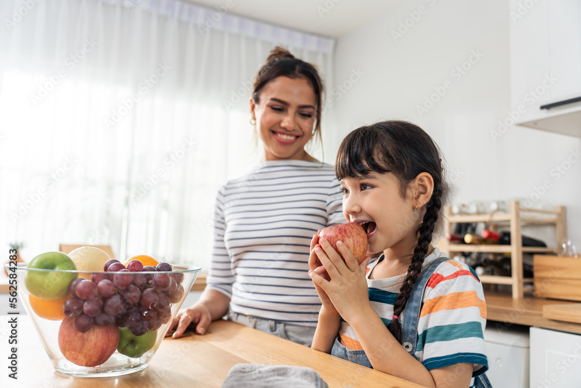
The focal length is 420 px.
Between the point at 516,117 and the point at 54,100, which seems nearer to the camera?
the point at 516,117

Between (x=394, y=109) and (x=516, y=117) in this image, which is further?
(x=394, y=109)

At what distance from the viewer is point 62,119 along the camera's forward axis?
2.66 meters

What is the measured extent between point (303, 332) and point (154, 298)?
0.60 meters

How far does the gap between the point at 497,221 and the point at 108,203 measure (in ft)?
7.56

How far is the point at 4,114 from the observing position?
251 cm

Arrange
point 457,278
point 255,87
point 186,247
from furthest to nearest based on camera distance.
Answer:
point 186,247 > point 255,87 > point 457,278

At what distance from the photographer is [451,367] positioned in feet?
2.16

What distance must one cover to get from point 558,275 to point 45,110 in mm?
2868

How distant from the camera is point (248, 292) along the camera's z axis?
1188 millimetres

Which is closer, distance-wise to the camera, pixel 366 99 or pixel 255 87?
pixel 255 87

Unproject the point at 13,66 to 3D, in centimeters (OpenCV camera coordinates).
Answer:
(-169, -78, 256)

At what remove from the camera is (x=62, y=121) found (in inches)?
105

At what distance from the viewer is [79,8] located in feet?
9.20

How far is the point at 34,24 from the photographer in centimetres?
266

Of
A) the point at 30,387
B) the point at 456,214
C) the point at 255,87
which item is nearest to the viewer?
the point at 30,387

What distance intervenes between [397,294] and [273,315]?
43 cm

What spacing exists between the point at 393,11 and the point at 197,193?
1959mm

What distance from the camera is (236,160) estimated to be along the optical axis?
3248 millimetres

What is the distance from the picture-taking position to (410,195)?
814 millimetres

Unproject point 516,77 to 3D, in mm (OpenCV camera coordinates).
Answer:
(948, -487, 1765)

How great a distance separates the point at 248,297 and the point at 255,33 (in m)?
2.72

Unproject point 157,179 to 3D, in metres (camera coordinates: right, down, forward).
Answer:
(-0.92, -0.10, 2.92)
